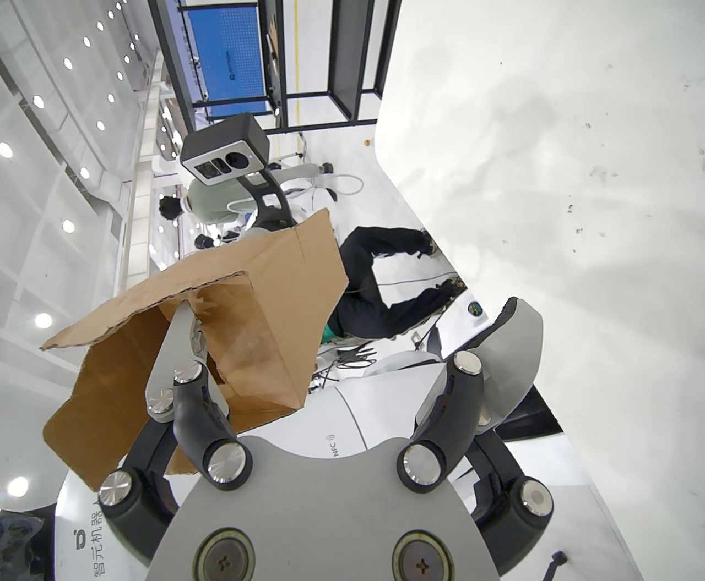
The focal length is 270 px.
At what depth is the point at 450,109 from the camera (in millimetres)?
310

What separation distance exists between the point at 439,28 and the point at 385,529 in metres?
0.441

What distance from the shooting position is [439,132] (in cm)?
33.8

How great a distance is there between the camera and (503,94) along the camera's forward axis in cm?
24.2

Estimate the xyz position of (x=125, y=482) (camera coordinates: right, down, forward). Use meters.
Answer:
(-0.052, 0.050, 0.065)

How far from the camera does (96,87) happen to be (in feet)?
12.578

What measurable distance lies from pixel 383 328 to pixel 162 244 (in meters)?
4.597

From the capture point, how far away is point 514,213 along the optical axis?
27.1 centimetres

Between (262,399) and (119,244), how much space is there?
17.198 ft

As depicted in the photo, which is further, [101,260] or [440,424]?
[101,260]

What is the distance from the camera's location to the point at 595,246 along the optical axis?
20.4 centimetres

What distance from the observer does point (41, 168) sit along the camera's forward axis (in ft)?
10.015

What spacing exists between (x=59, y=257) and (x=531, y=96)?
4.676m

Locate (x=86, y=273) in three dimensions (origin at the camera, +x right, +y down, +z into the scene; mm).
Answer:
(-3350, -191, 3564)

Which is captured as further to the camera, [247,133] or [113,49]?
[113,49]

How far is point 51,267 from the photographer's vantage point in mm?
3105

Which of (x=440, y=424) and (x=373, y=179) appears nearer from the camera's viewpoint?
(x=440, y=424)
